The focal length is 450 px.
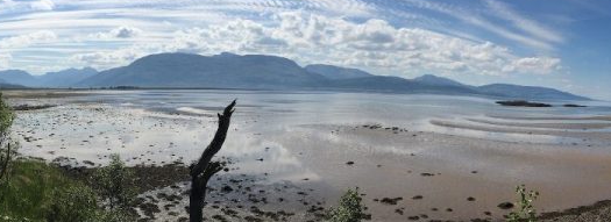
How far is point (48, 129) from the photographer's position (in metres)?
76.3

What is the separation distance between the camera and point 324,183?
40.6 m

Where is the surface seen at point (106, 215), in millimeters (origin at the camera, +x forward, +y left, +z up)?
(21643, 9243, -4871)

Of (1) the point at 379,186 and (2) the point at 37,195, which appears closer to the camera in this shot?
(2) the point at 37,195

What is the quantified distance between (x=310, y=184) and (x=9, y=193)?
22806 mm

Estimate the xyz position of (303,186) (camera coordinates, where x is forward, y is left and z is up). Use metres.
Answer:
(39.58, 0.15, -6.56)

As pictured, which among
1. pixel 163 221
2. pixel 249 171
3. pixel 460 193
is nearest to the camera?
pixel 163 221

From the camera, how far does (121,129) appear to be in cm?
7678

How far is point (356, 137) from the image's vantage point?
67831mm

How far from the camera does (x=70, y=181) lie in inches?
1204

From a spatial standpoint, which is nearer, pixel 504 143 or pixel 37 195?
pixel 37 195

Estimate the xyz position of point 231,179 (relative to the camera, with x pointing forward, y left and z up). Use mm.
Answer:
(41638, 6707, -6221)

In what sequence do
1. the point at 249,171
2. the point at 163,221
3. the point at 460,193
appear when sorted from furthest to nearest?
1. the point at 249,171
2. the point at 460,193
3. the point at 163,221

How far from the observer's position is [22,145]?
5836cm

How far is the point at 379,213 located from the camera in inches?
1270

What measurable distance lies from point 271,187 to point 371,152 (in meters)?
19.3

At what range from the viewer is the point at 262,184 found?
40342 mm

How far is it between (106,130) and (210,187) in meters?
43.4

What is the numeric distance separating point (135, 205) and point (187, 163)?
14.9m

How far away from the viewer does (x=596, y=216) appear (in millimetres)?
29769

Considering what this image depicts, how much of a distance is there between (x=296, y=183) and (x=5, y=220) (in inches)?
967

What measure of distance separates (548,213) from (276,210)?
63.3 ft

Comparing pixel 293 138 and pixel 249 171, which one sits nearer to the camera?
pixel 249 171
